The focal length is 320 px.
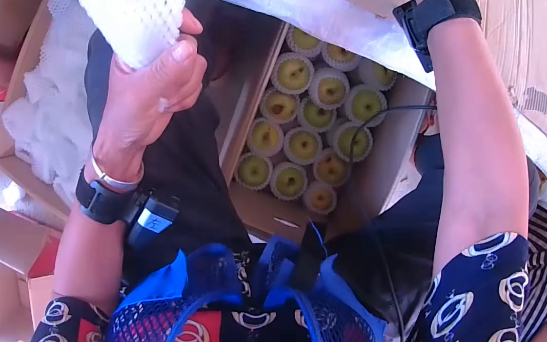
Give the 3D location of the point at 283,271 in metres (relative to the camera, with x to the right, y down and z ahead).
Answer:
(0.013, 0.112, 0.339)

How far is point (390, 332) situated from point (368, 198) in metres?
0.280

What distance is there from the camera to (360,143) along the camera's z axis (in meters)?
0.632

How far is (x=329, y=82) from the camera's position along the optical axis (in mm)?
607

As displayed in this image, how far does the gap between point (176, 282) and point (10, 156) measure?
1.676ft

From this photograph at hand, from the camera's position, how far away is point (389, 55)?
314mm

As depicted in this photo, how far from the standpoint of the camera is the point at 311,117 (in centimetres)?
69.1

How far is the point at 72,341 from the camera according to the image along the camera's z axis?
0.686 ft

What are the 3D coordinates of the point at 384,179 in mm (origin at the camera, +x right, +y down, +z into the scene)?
(206, 16, 556)

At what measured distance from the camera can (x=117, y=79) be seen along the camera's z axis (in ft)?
0.644

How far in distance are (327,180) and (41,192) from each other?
599 mm

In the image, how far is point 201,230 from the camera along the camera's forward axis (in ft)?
1.071

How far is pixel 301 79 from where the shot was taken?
1.985 feet

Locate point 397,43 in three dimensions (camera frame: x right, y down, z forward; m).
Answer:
(0.139, -0.137, 0.305)

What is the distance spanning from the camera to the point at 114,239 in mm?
268

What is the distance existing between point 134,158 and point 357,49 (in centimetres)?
25.1
